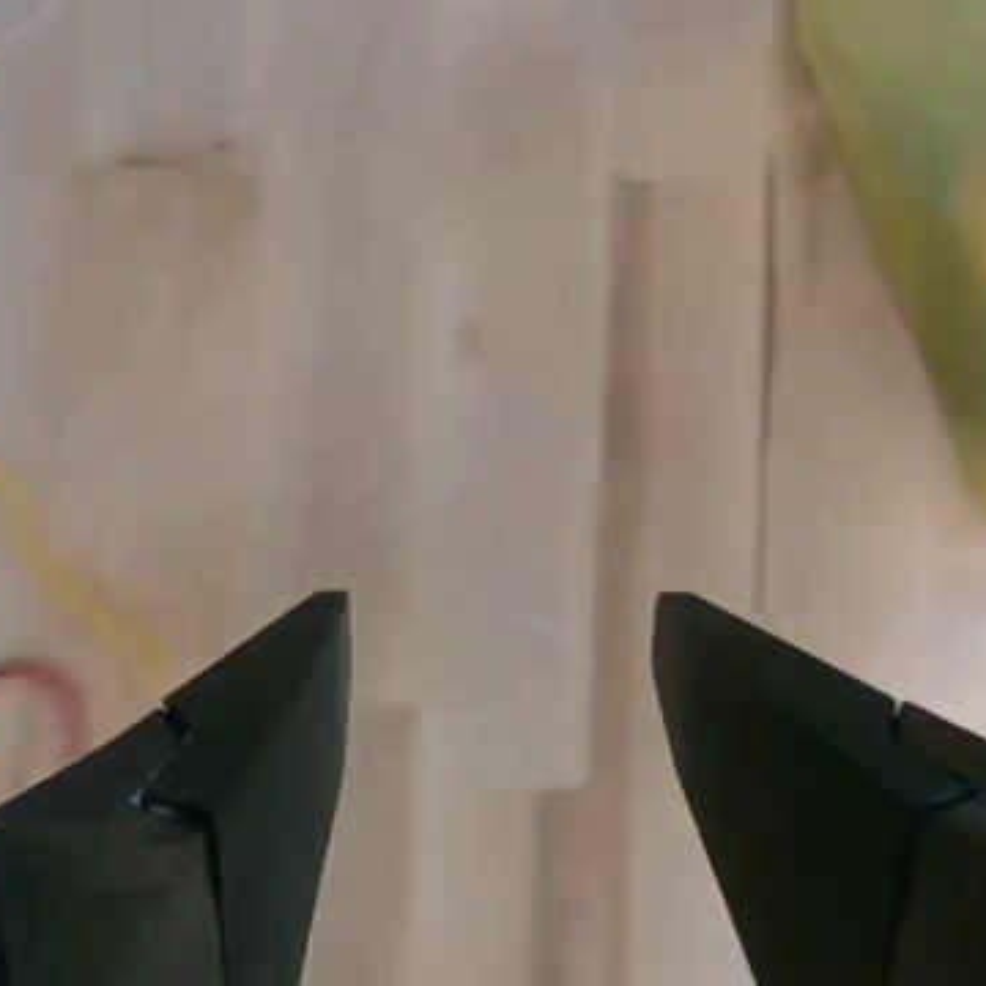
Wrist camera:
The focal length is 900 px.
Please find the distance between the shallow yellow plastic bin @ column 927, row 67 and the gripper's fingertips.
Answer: approx 18.0cm
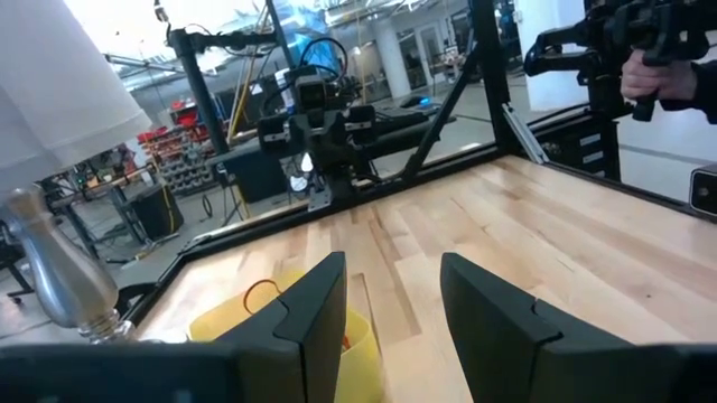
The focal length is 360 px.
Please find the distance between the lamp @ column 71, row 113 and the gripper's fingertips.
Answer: approx 28.5cm
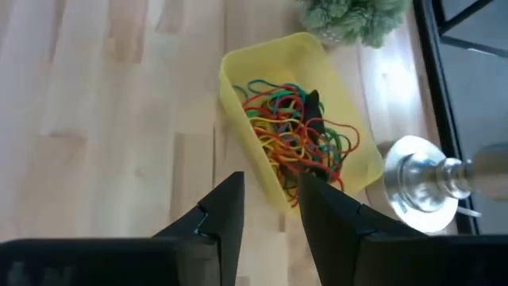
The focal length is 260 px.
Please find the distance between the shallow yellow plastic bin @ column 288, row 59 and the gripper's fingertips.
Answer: approx 26.1cm
